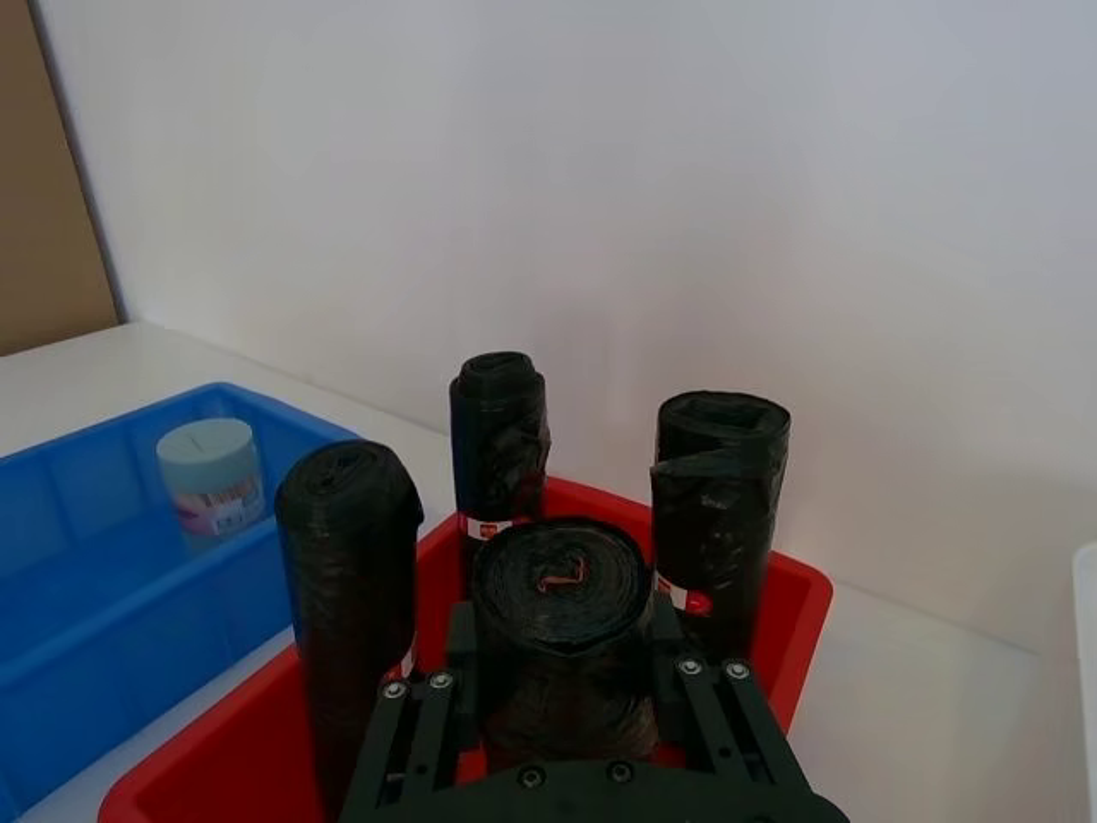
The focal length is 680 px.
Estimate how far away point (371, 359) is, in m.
0.566
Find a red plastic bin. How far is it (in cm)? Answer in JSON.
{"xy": [237, 763], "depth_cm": 23.7}
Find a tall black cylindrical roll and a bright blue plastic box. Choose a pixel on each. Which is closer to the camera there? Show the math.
Tall black cylindrical roll: pixel (348, 510), depth ≈ 19.0 cm
Bright blue plastic box: pixel (120, 621), depth ≈ 27.5 cm
Comparison: 19.0 < 27.5
Closer to the camera: tall black cylindrical roll
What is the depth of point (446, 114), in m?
0.433
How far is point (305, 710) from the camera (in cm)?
23.4
